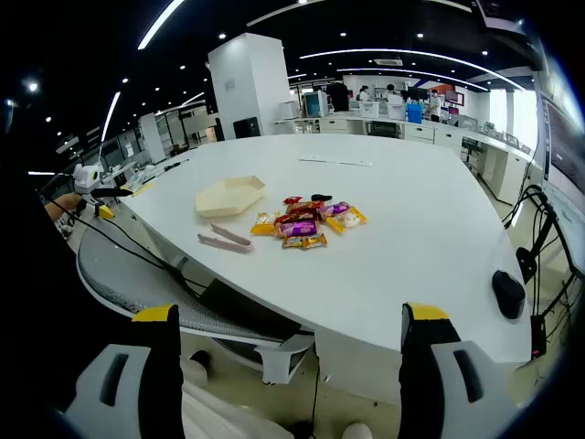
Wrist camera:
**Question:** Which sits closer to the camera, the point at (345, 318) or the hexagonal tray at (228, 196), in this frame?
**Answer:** Looks like the point at (345, 318).

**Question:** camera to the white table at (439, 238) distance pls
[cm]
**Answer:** Somewhere near 28.7 cm.

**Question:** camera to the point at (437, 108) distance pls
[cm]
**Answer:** About 352.2 cm from the camera.

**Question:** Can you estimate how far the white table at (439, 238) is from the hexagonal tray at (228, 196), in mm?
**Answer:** Approximately 547 mm.

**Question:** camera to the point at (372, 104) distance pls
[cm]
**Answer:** 195.9 cm.

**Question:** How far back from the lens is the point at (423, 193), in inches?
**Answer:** The depth is 16.7 in.

